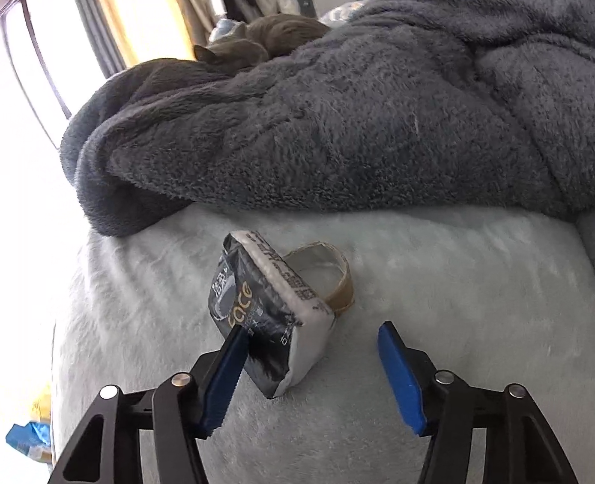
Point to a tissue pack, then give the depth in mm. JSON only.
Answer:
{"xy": [266, 312], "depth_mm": 102}

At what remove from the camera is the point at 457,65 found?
0.549 ft

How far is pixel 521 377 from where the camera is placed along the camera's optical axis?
3.12 inches

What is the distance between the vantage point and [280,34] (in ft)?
1.11

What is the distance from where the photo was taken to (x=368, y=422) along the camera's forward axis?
3.63 inches

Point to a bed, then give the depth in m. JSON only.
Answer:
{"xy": [442, 278], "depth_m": 0.132}

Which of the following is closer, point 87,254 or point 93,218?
point 93,218

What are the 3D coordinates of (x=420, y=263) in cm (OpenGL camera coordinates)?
(7.2, -1.2, -14.4)

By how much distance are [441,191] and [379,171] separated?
0.148 ft

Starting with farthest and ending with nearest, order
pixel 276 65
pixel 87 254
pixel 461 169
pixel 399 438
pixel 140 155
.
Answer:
1. pixel 87 254
2. pixel 276 65
3. pixel 140 155
4. pixel 461 169
5. pixel 399 438

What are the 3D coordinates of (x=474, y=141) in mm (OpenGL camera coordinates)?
(112, 67, -133)

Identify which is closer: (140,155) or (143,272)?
(140,155)

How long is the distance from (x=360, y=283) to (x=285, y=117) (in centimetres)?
12.8

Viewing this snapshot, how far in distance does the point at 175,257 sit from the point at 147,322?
63 millimetres

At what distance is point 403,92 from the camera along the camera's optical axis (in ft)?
0.49

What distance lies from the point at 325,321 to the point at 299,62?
0.24 m

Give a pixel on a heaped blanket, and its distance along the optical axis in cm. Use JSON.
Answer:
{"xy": [356, 119], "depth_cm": 15.6}

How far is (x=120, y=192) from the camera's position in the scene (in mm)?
215

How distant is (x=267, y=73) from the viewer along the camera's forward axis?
22.8 centimetres

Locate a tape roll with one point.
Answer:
[335,278]

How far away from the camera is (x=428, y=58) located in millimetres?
167

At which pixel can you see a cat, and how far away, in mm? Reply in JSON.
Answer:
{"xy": [253, 40], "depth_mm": 324}
